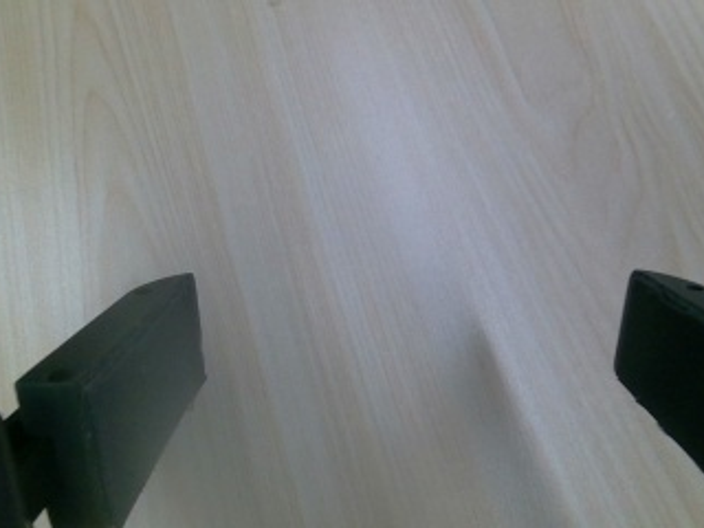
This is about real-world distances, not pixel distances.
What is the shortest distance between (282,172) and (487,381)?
104mm

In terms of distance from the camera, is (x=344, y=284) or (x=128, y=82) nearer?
(x=344, y=284)

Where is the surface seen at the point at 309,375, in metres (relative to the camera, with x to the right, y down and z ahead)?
(-0.014, 0.038, 0.162)

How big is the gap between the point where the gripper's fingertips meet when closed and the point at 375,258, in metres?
0.058

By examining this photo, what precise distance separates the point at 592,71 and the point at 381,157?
0.289ft

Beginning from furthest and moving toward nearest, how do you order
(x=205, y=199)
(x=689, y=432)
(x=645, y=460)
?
(x=205, y=199) → (x=645, y=460) → (x=689, y=432)

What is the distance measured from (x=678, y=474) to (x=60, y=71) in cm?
26.8

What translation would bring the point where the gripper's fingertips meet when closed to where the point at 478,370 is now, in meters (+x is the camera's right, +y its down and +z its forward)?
(0.030, 0.029, 0.046)

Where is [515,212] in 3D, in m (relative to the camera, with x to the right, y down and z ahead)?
(0.059, -0.019, 0.169)

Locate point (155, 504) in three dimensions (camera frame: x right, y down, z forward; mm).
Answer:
(-64, 79, 157)

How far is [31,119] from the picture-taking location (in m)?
0.191

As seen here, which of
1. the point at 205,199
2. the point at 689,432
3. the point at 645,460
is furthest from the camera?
the point at 205,199

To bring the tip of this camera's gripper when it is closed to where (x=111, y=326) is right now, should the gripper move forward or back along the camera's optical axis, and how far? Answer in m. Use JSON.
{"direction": "back", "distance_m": 0.036}

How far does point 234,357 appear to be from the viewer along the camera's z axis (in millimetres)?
165

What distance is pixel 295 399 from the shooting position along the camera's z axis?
0.161 metres

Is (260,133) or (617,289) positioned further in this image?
(260,133)

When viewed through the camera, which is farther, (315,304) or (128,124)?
(128,124)

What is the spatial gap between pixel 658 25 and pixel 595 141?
0.057 metres

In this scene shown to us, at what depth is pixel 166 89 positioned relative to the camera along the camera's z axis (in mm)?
190

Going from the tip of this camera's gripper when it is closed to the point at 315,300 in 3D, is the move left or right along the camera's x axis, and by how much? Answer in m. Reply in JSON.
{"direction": "left", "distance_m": 0.025}

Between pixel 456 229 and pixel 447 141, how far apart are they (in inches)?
1.34

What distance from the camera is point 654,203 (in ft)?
0.545

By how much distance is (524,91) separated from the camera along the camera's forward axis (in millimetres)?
179

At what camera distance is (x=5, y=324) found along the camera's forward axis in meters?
0.174

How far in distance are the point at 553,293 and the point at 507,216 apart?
3.1 cm

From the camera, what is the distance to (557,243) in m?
0.166

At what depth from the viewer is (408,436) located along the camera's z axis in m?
0.156
